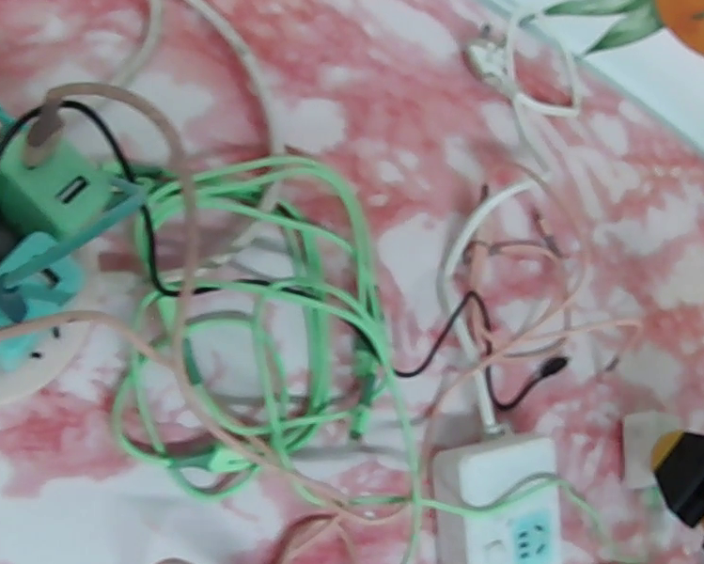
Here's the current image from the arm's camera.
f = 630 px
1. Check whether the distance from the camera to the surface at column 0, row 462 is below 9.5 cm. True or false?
False.
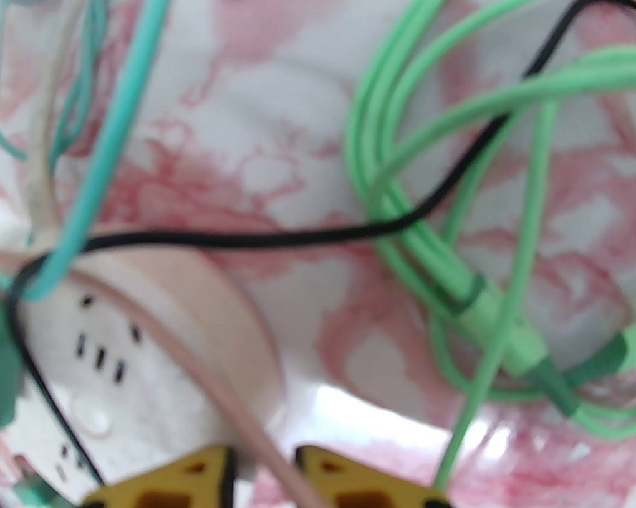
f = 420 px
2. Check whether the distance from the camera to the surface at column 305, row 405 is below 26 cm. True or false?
True.
